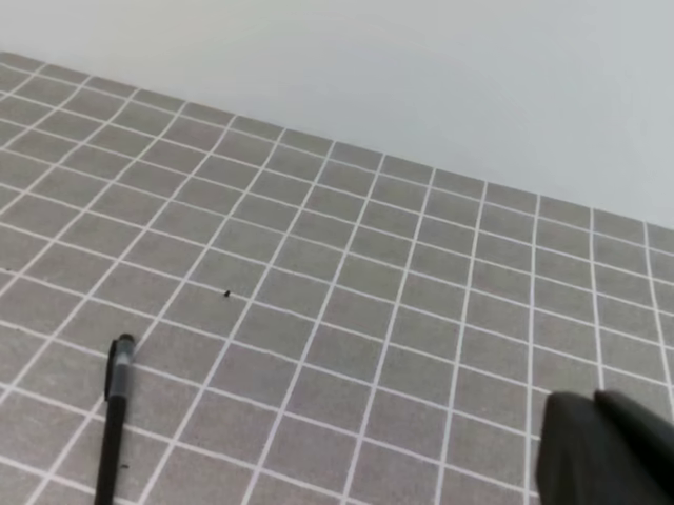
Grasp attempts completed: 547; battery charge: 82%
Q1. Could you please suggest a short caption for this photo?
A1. Black pen on a grid-lined surface

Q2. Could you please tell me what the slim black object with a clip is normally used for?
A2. Writing or drawing

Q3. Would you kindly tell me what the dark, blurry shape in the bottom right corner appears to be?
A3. It appears to be part of the gripper, close to the camera and out of focus.

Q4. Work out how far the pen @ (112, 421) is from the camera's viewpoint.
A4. Estimated at 0.404 meters.

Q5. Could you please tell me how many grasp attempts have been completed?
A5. 547 grasp attempts have been completed.

